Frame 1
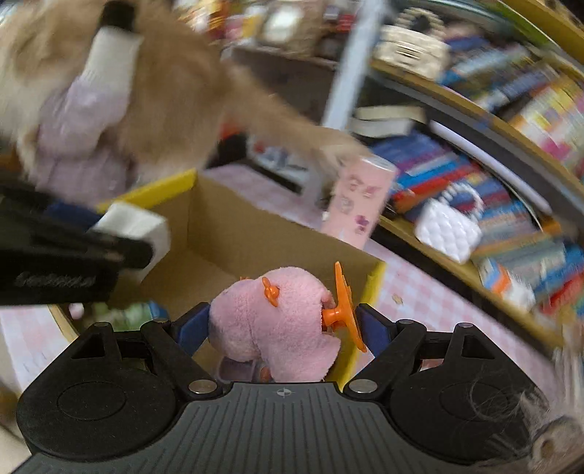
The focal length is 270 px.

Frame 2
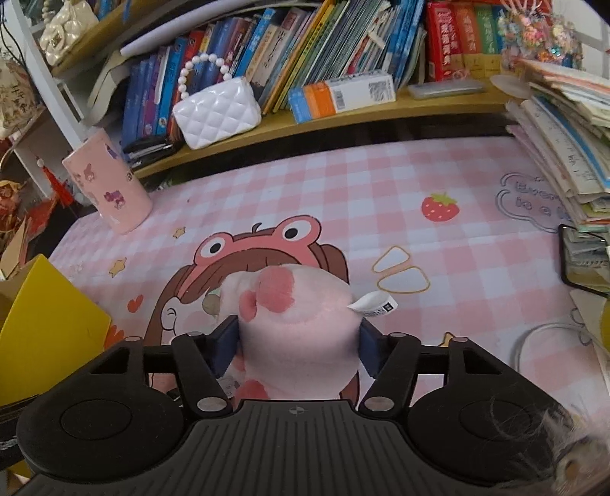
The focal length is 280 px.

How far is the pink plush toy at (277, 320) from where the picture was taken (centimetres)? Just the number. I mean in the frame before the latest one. 11.4
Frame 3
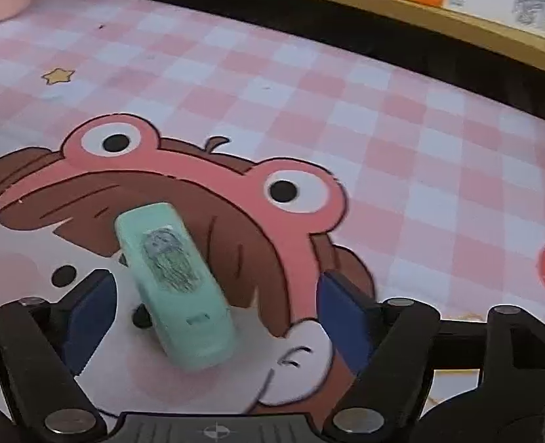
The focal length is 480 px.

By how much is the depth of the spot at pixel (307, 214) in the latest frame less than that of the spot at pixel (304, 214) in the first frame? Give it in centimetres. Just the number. 32.7
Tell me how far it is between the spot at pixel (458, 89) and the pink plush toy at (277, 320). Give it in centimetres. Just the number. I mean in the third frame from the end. 55.5
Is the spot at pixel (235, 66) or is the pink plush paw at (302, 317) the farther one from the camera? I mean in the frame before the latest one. spot at pixel (235, 66)
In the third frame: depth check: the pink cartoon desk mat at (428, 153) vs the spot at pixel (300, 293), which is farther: pink cartoon desk mat at (428, 153)
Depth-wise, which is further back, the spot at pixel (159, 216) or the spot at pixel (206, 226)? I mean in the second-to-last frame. spot at pixel (159, 216)
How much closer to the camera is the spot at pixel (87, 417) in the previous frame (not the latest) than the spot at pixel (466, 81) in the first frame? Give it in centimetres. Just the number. 32.9
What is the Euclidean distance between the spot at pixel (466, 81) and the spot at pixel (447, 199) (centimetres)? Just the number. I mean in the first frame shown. 24.9
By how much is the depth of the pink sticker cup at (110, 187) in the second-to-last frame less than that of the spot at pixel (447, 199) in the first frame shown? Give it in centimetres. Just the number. 10.9
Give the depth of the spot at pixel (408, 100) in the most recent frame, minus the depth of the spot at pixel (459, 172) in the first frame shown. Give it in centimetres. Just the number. -16.7
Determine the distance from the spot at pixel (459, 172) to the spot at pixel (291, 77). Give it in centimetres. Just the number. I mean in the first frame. 64.8
